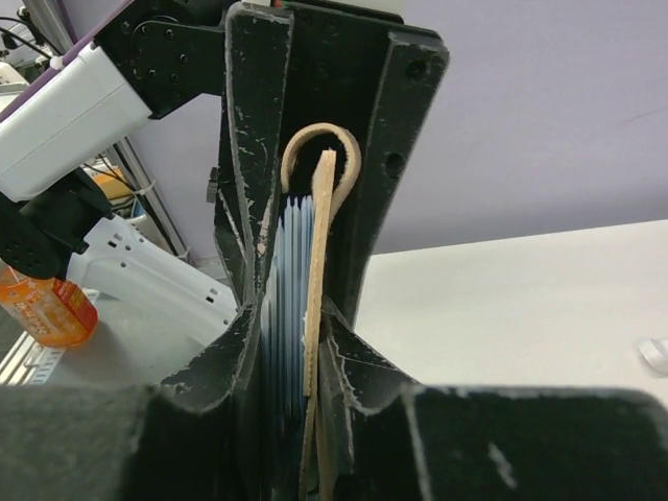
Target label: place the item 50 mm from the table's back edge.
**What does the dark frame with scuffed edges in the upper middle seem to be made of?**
It seems to be made of black-painted metal.

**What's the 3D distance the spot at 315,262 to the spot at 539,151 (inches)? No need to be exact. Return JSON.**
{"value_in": 24}

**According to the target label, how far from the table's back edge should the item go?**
50 mm

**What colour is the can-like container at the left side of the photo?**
Orange

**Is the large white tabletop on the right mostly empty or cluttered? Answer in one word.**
Empty

